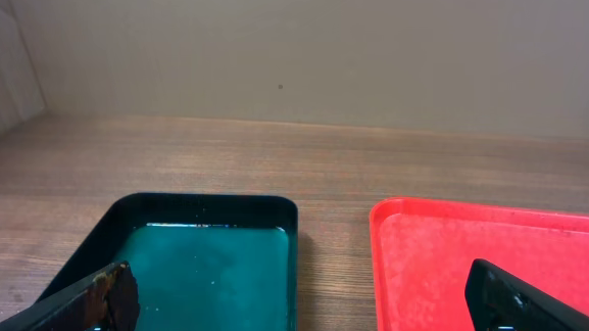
Question: How far away does the surface at (159, 234) sit from the point where this was shot?
Answer: 35.0 cm

Question: How far away does the surface at (280, 172) sit from the point where this was shot?
Answer: 46.9 cm

Question: How far away does the surface at (563, 4) sit from the point where this was shot?
Answer: 48.2 cm

